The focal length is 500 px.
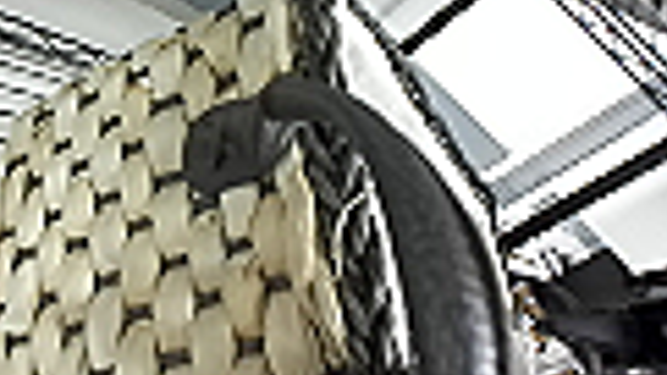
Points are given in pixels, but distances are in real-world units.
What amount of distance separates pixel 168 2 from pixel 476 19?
0.56m

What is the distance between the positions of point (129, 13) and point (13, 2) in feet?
0.40

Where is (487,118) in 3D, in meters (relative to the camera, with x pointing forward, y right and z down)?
(1.283, 0.383, -0.174)

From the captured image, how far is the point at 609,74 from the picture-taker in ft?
4.69

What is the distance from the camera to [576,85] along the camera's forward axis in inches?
55.00

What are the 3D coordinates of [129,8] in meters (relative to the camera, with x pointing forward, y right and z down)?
(0.545, -0.236, -0.208)

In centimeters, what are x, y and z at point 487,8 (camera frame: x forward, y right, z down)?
(88.3, 26.6, -31.2)

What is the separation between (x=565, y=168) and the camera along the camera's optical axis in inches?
85.26

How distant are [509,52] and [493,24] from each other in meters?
0.14

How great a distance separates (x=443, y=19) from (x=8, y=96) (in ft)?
1.98

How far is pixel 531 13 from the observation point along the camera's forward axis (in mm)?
954

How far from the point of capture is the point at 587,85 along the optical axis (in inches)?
56.67

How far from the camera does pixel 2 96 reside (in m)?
0.54

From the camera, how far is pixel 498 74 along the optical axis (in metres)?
1.11

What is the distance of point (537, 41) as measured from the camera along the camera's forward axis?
1.05m

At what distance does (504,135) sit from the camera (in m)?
1.43
